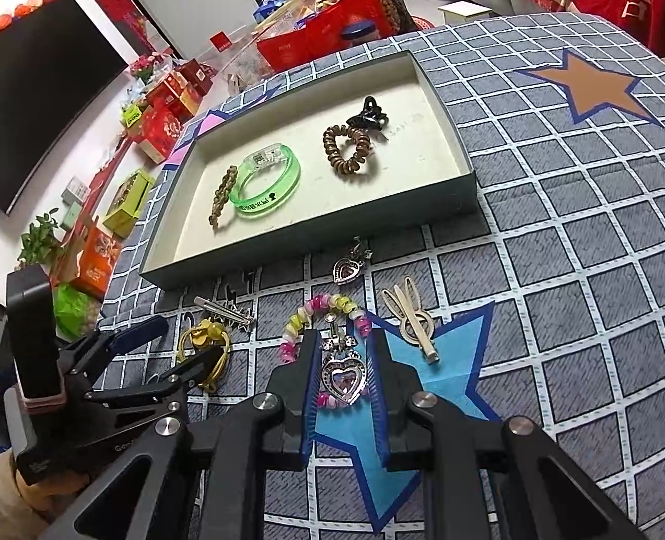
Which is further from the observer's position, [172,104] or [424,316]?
[172,104]

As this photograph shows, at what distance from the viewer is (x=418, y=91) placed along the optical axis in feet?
0.935

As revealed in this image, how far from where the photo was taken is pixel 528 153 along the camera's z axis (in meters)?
0.199

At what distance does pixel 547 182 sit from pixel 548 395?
0.464 feet

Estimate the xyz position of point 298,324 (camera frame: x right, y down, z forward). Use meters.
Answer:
(-0.022, 0.035, 0.205)

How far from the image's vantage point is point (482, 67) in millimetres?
272

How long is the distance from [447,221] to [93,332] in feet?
0.981

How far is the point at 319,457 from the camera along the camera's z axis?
6.29 inches

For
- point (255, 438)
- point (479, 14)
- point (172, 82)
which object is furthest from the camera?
point (172, 82)

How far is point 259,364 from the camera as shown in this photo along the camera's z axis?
8.15 inches

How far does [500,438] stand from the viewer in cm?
6.3

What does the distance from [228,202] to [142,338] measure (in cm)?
15.8

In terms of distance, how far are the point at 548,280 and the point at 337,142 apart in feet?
0.715

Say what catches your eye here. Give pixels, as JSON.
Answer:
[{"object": "heart-shaped pendant", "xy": [344, 381]}]

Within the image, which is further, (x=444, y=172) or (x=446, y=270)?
(x=444, y=172)

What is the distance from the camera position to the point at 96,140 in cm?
184.4

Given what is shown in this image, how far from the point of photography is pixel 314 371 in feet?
0.309

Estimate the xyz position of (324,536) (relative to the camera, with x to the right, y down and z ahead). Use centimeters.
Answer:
(-0.6, 14.9, 13.3)
